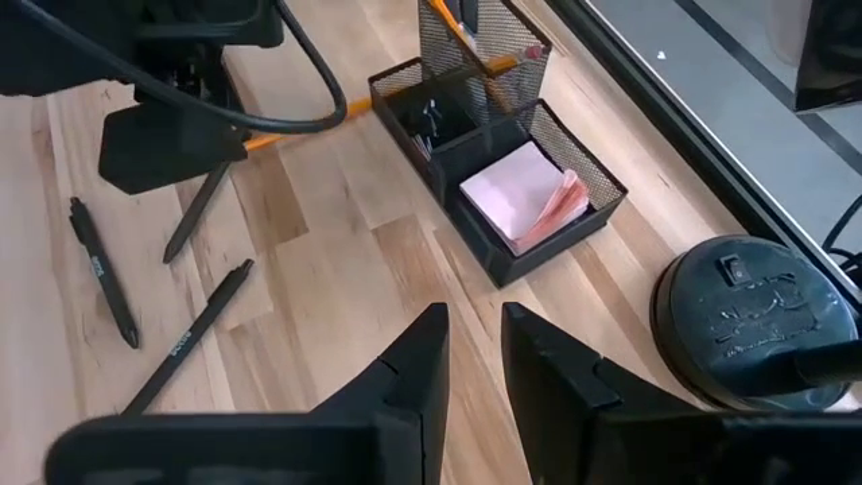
lateral offset of the black pen located at [82, 221] from the gripper fingers? Reply in plain English. I need to move sideways to line up with the black pen located at [82, 221], and the move is 11.3 in to the left.
How far forward must the end effector still travel before its fingertips come level with the black pen located at [82, 221]? Reply in plain English. The forward offset of the black pen located at [82, 221] from the gripper's fingertips along the tool axis is 8.8 in.
